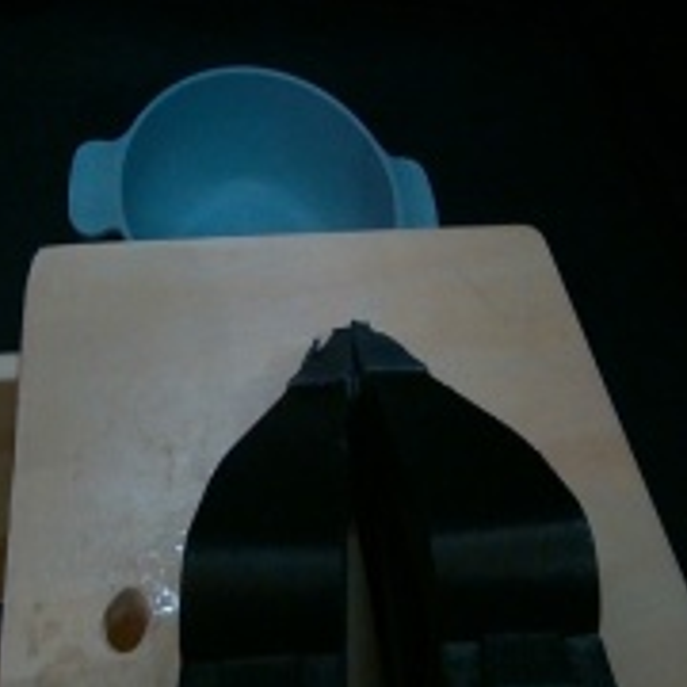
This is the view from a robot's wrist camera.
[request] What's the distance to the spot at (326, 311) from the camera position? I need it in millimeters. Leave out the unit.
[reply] 146
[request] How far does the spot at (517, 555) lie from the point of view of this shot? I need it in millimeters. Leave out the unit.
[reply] 73
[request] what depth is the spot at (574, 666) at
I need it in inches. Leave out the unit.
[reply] 3
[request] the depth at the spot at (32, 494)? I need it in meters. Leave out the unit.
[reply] 0.11
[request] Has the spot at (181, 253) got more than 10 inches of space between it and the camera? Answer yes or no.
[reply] No
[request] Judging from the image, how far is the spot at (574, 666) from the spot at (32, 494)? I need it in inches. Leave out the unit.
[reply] 4
